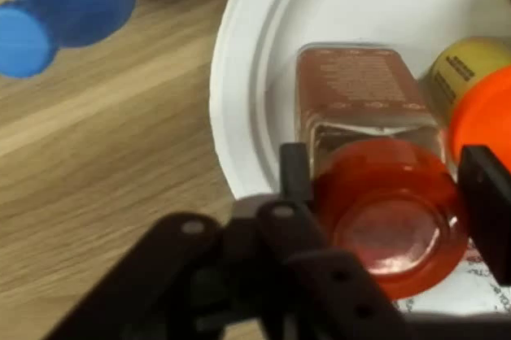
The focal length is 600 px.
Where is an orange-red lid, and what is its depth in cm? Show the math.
Location: (389, 208)
Endpoints: (335, 152), (454, 266)
Size in pixels = sqrt((454 - 335)^2 + (266 - 152)^2) = 165 px
Physical size: about 4.3 cm
Distance from the camera = focal length * physical size / size in pixels = 600 * 4.3 / 165 = 15.6 cm
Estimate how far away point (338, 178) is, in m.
0.155
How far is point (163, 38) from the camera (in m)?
0.246
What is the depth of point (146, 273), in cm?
10.3
